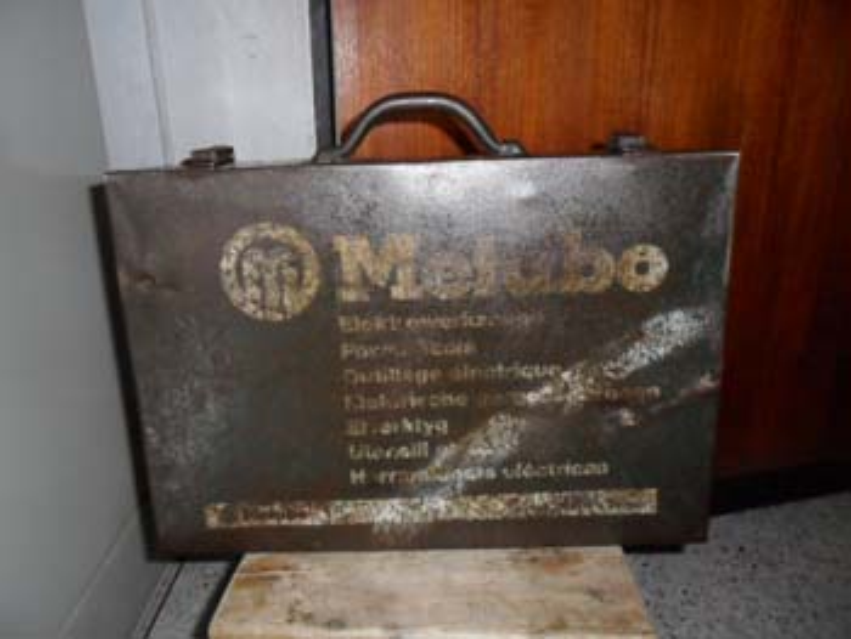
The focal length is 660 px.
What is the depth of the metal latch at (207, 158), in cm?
46.7
